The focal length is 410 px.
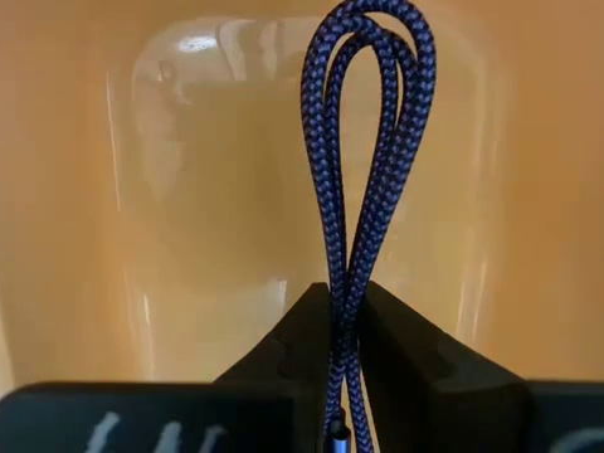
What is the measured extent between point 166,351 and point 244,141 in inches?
2.73

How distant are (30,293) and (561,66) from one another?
0.134m

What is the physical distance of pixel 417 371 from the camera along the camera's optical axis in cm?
6.0

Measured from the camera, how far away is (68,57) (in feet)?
0.311

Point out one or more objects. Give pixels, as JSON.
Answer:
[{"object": "looped bluish-purple braided cable", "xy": [363, 151]}]

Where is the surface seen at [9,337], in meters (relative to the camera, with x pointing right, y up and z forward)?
(-0.050, -0.019, 0.068)

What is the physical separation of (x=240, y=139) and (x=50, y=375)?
2.90 inches

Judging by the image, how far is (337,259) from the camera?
0.095m

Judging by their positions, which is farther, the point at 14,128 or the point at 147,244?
the point at 147,244

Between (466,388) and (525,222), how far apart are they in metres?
0.085

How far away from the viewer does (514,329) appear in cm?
13.0

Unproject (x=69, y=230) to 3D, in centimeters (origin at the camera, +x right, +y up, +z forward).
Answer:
(-5.4, -0.1, 9.2)

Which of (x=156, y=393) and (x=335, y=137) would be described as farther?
(x=335, y=137)

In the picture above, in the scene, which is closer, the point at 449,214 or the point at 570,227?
the point at 570,227

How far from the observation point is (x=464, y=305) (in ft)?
0.467

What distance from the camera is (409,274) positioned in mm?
137

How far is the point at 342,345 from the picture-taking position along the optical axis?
9.5cm

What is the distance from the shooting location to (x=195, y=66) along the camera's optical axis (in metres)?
0.109
